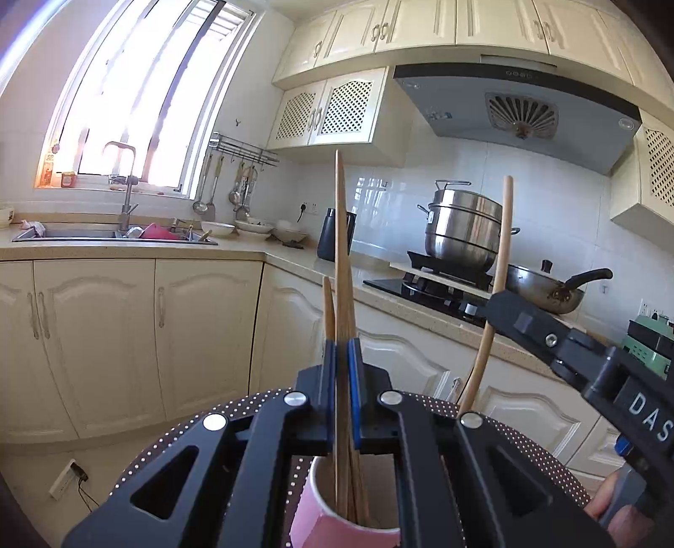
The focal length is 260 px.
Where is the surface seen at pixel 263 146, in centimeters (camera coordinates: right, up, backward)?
(-44.1, 78.5, -131.1)

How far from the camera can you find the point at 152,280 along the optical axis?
24.19 inches

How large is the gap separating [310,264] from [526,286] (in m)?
0.697

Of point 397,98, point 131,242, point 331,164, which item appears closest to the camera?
point 131,242

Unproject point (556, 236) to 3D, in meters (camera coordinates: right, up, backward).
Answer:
(0.896, 0.189, -0.777)

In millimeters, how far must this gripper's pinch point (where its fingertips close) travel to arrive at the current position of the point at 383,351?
561

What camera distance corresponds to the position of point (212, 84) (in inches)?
38.72

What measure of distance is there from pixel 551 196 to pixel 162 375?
64.80 inches

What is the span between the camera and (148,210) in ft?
3.088

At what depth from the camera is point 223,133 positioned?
1106mm

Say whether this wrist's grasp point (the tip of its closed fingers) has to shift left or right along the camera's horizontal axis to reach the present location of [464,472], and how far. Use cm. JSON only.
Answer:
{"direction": "right", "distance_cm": 3.4}

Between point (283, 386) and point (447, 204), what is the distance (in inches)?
33.83

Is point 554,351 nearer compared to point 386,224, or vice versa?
point 554,351

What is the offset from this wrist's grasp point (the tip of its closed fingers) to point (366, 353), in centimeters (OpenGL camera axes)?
(7.4, -16.1, -56.3)

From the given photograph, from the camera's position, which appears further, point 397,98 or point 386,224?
point 386,224

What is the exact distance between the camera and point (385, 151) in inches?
40.34

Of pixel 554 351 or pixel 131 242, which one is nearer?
pixel 554 351

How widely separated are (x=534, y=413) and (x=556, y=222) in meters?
0.792

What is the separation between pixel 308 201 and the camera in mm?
1548

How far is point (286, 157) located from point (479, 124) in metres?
1.088

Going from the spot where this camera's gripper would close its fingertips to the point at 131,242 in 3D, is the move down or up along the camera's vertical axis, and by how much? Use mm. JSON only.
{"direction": "up", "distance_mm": 152}

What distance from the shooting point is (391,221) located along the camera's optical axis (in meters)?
1.253

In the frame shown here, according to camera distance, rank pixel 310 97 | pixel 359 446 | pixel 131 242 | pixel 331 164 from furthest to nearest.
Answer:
1. pixel 331 164
2. pixel 310 97
3. pixel 131 242
4. pixel 359 446

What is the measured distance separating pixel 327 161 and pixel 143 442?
5.340 feet

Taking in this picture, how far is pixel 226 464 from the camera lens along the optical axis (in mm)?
54

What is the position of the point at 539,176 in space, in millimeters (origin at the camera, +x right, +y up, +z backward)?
(853, 453, -791)

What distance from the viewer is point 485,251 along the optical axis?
0.700 m
